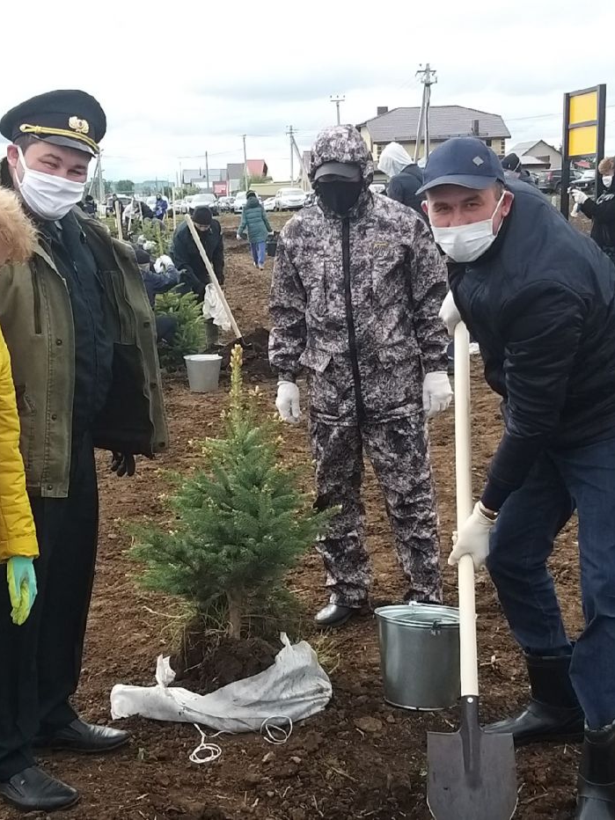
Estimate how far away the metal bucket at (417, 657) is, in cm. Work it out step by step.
Opposite edges: (417, 604), (417, 710)
Physical span ≈ 34.6 cm
Span in the image = 710 − 604 = 106 px
Focal length ≈ 1180 px
Distance from the camera = focal length × physical span / span in the image = 1180 × 34.6 / 106 = 385.2 cm
